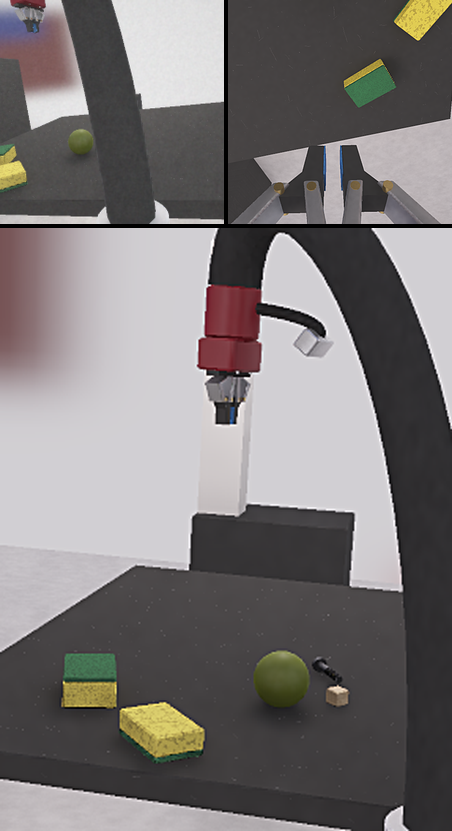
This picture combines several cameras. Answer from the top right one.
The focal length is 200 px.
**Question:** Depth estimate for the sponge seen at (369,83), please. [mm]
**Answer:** 429 mm

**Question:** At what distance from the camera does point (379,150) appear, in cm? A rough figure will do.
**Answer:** 176 cm

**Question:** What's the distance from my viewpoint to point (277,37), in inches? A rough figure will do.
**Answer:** 16 in

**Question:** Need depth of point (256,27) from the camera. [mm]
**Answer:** 389 mm

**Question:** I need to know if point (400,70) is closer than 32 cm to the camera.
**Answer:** no

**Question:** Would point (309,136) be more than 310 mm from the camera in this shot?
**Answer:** yes

